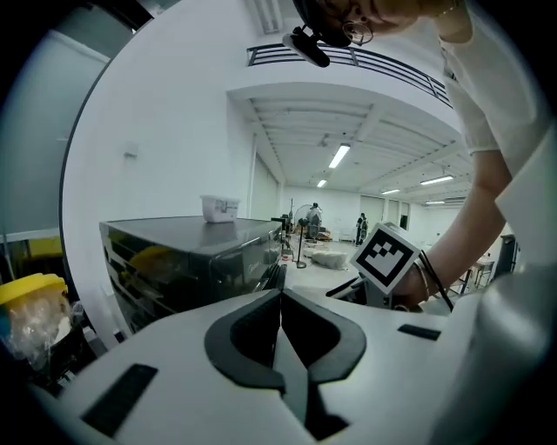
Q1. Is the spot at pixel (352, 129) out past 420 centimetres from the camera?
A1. No

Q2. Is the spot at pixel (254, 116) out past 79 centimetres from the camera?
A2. Yes

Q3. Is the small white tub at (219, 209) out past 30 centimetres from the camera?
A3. Yes

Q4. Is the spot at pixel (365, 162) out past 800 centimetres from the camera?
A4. No

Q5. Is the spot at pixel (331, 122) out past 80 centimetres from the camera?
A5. Yes

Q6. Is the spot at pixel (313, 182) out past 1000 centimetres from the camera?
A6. No

